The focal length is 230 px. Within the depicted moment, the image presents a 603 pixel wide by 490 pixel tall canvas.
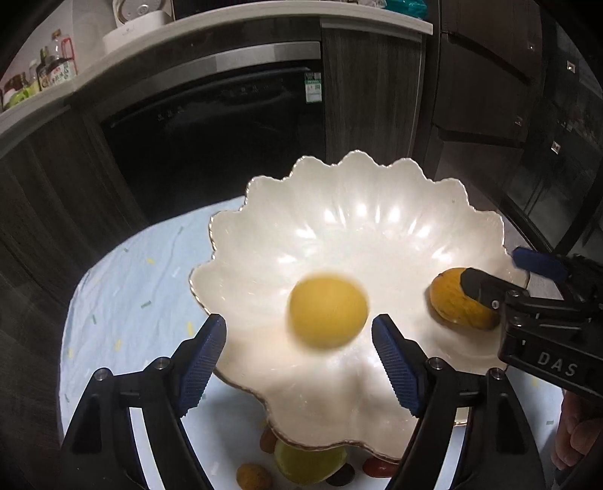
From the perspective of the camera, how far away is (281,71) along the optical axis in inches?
16.81

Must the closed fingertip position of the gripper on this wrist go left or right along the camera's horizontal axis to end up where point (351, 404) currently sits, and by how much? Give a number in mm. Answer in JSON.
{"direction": "right", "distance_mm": 38}

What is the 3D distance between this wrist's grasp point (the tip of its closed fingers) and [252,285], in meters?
0.08

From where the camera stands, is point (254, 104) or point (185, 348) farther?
point (254, 104)

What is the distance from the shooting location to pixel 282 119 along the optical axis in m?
0.53

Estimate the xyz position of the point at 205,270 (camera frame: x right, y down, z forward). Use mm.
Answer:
(-71, 11, 166)

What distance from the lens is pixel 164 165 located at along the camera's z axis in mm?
525

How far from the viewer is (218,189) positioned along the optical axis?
641 mm

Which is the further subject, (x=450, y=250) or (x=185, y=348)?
(x=450, y=250)

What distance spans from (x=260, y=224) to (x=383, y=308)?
141 millimetres

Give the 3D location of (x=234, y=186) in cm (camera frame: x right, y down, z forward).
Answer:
(-19.1, -20.7, 65.1)

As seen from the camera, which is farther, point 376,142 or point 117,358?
point 376,142

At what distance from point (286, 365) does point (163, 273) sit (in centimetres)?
18.4

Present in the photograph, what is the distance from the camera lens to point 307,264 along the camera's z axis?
23.2 cm

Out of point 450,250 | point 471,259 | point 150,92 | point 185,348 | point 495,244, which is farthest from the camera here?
point 150,92

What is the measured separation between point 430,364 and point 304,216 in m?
0.20

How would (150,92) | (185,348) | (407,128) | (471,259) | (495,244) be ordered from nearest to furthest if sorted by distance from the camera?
(185,348), (495,244), (471,259), (150,92), (407,128)

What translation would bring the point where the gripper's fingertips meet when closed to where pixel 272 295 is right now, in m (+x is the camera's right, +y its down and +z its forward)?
(-0.023, 0.001, 0.077)

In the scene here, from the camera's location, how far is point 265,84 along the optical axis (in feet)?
1.46

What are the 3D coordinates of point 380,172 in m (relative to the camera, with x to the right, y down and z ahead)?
(0.096, -0.099, 0.250)

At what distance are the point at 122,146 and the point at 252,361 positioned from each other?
637 mm

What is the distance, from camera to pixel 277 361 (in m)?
0.16

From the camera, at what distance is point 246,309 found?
0.18 m

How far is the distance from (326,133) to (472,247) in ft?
1.76

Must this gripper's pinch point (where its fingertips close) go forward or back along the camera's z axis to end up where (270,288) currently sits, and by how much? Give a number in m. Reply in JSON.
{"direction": "forward", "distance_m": 0.081}

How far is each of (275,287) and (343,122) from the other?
0.57 m

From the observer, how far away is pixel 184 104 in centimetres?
42.4
